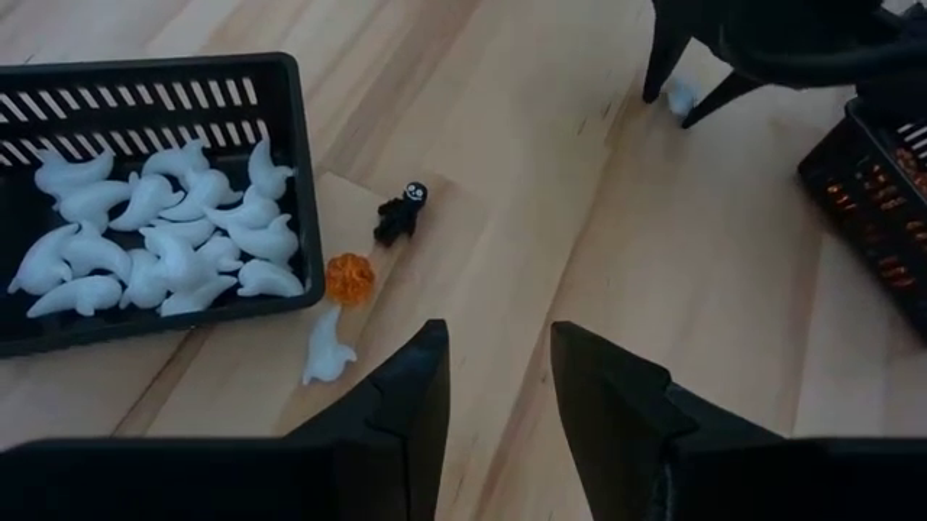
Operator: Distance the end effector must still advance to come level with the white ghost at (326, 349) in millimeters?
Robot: about 86 millimetres
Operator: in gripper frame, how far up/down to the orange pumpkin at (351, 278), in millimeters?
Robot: down by 25 millimetres
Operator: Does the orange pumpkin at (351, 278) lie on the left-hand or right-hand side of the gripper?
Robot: left
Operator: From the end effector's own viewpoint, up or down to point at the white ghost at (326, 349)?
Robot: down
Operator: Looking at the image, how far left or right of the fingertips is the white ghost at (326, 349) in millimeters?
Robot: left by 73 millimetres
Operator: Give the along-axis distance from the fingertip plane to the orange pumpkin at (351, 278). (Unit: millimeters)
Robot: about 106 millimetres
